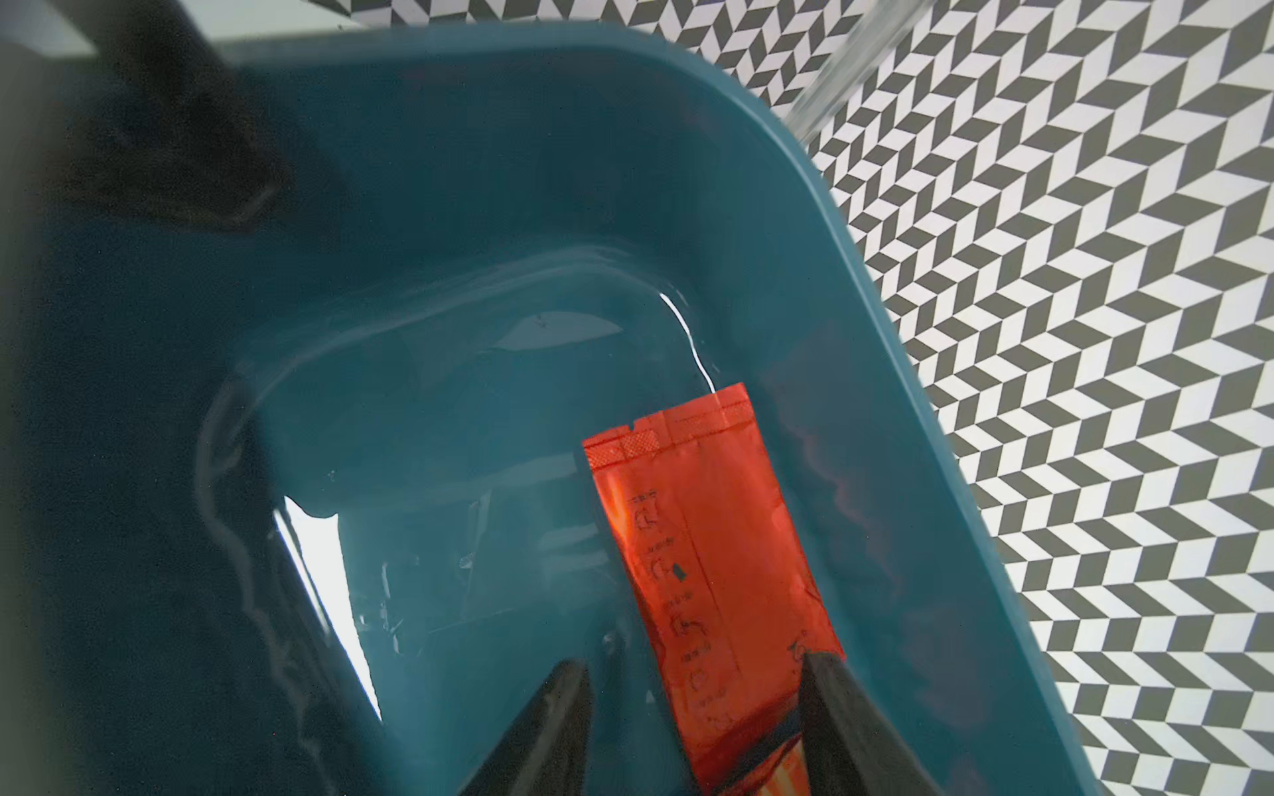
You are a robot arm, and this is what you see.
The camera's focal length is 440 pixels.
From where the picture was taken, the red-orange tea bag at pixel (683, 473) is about 13 centimeters away.
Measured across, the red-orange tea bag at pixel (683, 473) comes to 5 centimeters.
